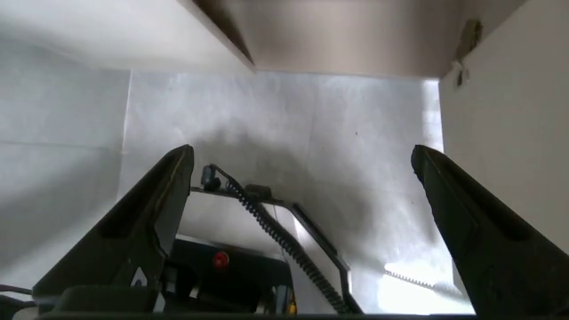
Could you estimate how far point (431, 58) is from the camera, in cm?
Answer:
56.5 cm
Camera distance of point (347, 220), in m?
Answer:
0.725 m
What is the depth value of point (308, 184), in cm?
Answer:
74.7 cm
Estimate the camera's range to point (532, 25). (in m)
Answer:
0.285 m
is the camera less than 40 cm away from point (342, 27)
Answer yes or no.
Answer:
no
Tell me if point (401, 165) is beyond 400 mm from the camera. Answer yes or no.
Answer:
yes
